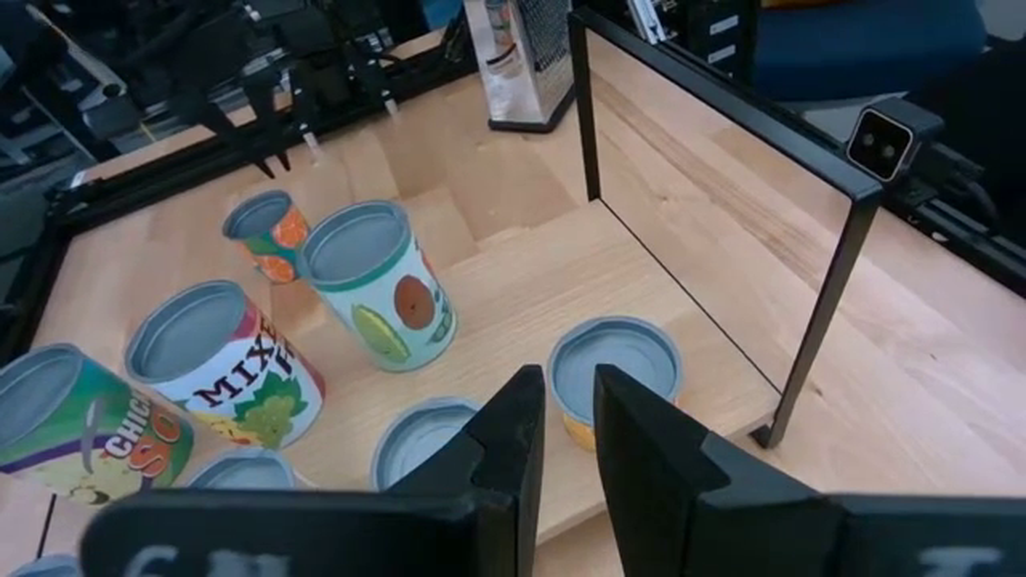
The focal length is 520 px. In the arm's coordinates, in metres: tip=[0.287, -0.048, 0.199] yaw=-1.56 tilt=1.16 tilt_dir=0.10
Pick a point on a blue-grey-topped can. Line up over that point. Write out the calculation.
Blue-grey-topped can: at (364, 265)
Spot straight below the gripper: below the image
Error right in the image ≈ -0.108 m
Error up in the image ≈ 0.144 m
Image right, in the arm's axes = (cos(yaw), sin(yaw)) = (cos(-1.56), sin(-1.56)) = (0.011, -1.000)
Image up, in the arm's axes = (-sin(yaw), cos(yaw)) = (1.000, 0.011)
Move = error right · image right + error up · image up = -0.108 · (0.011, -1.000) + 0.144 · (1.000, 0.011) = (0.143, 0.110) m
Goal = tip + move = (0.287, -0.048) + (0.143, 0.110) = (0.430, 0.062) m
Length of the move = √(0.143² + 0.110²) = 0.180 m
Lined up before the move (within 0.02 m)? 0.180 ≥ 0.02, so no
